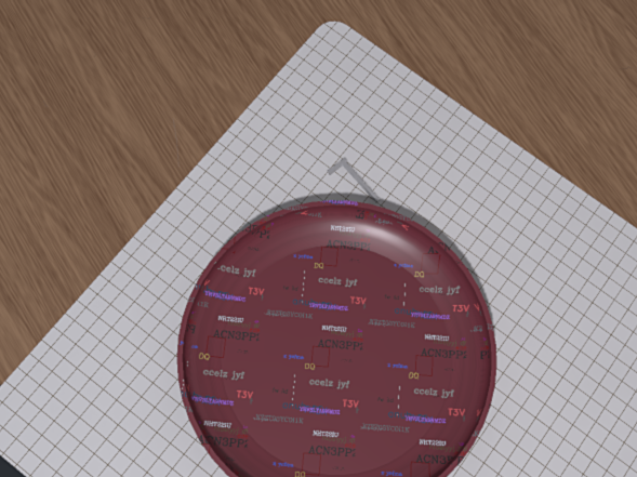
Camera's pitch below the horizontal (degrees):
73
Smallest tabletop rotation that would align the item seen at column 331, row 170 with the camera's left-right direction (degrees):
50
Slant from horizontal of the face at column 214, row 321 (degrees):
20
